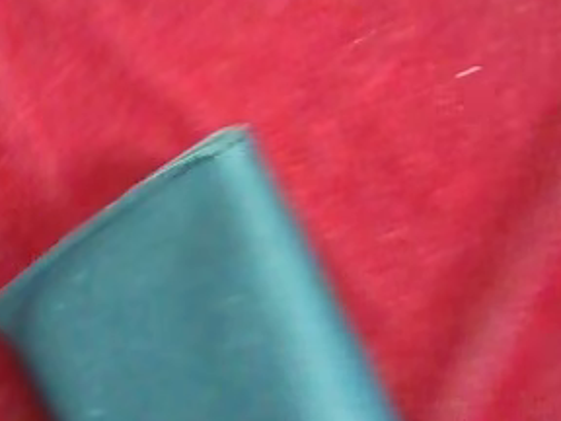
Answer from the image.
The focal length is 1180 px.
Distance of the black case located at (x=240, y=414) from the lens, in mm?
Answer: 246mm
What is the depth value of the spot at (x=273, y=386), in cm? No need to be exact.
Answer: 24cm
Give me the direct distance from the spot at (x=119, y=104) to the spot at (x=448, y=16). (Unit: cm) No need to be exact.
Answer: 10cm
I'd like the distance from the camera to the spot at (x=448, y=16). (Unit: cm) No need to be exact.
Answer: 33cm
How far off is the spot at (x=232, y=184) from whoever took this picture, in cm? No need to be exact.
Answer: 25cm
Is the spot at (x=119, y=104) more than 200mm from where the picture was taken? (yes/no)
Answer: Yes
